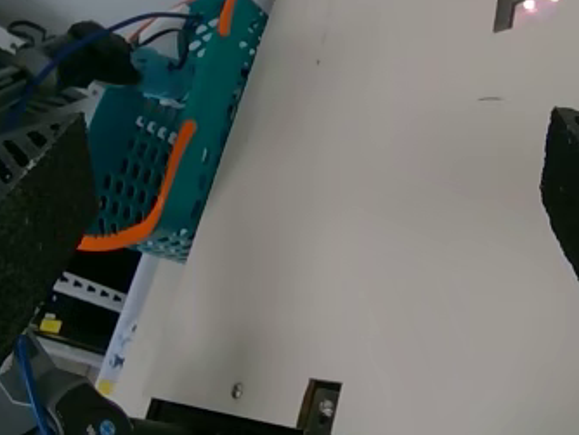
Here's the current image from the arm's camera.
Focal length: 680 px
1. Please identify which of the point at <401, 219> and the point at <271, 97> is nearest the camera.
point at <401, 219>
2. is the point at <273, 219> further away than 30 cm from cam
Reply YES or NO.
YES.
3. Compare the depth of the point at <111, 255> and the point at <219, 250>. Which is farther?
point at <111, 255>
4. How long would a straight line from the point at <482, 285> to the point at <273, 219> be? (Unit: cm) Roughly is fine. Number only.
27
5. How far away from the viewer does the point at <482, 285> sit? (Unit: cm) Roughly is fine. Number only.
49
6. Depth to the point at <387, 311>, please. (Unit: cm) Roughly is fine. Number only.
55
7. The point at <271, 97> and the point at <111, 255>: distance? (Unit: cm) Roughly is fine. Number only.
77
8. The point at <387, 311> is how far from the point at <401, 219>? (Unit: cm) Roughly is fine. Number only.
8
